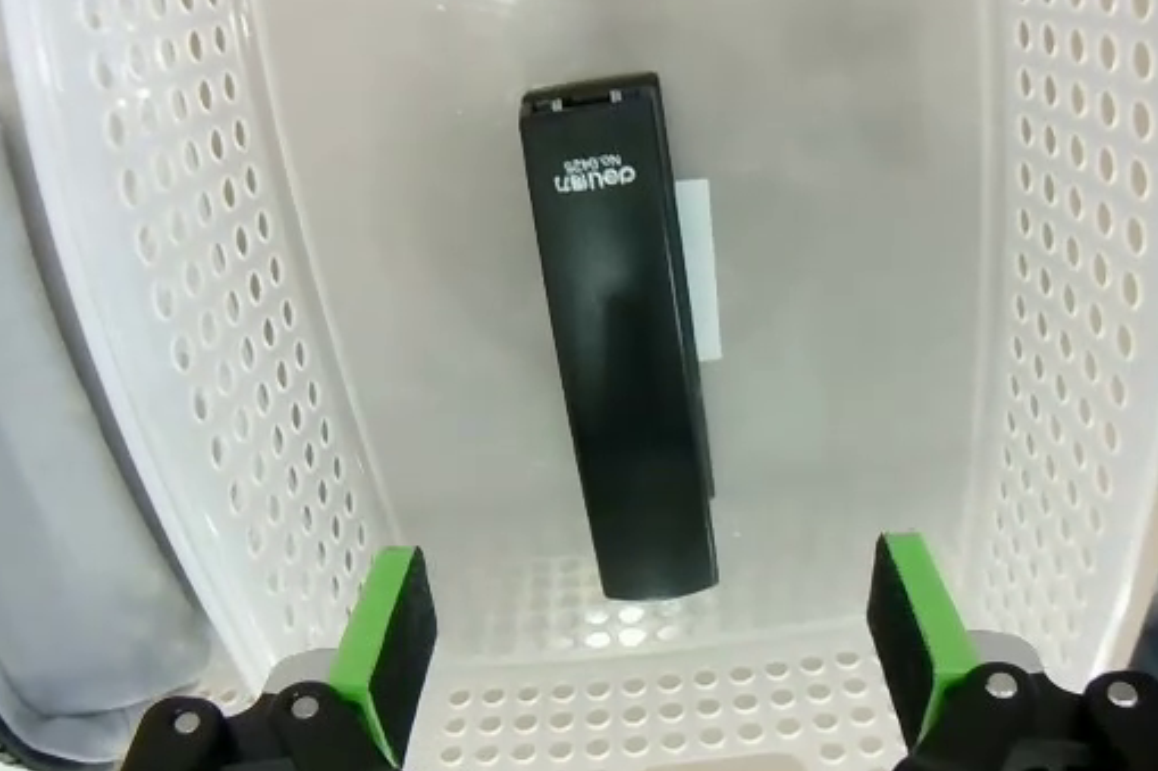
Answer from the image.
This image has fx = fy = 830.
the black stapler located at (619, 333) width, estimated (centimetres) = 2.9
viewer distance to the black stapler located at (619, 333) (centimetres) = 17.1
the black stapler located at (619, 333) major axis length (centimetres) = 11.7
